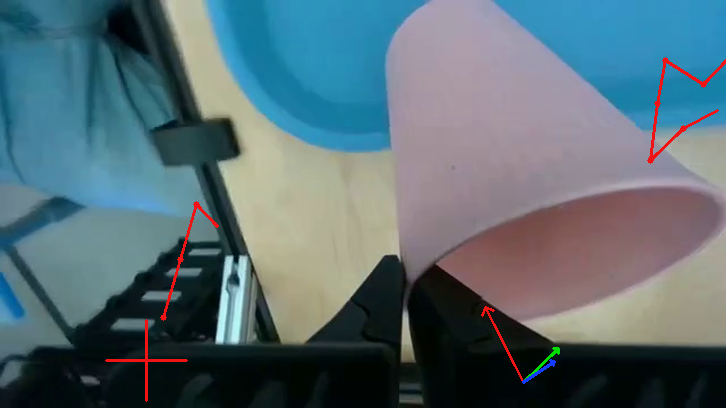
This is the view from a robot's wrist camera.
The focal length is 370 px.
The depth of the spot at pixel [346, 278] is 27.5 centimeters.
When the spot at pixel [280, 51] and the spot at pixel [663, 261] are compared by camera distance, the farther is the spot at pixel [280, 51].
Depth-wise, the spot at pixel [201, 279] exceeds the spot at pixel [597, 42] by 21.2 centimeters.
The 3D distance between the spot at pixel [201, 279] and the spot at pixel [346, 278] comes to 19.5 centimeters.
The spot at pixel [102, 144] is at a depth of 43.1 centimeters.
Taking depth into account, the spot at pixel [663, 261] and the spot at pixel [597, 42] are 11.9 centimeters apart.
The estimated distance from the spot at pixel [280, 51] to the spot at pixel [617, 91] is 17.5 centimeters.
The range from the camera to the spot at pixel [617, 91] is 18.1 centimeters.
